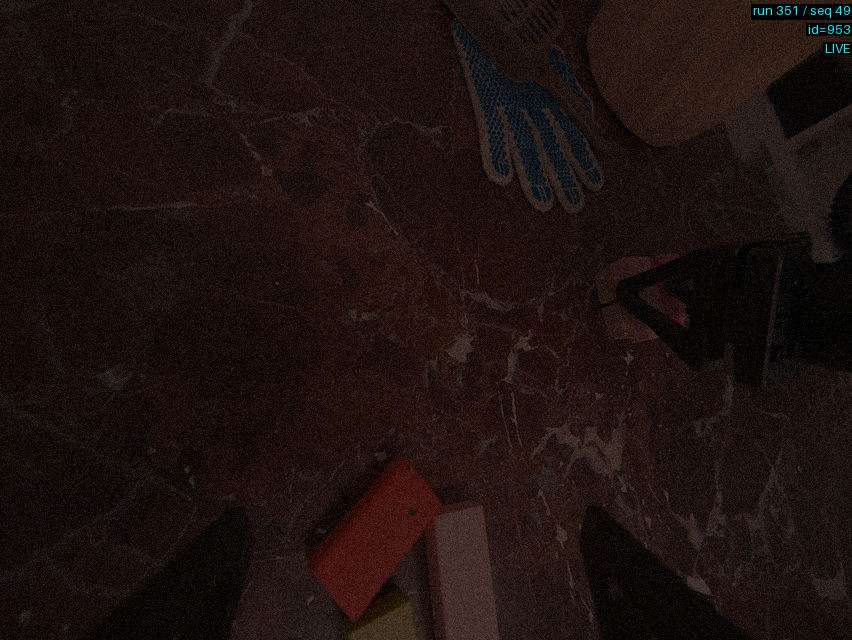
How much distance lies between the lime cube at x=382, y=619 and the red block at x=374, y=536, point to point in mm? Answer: 31 mm.
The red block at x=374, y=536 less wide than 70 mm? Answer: Yep.
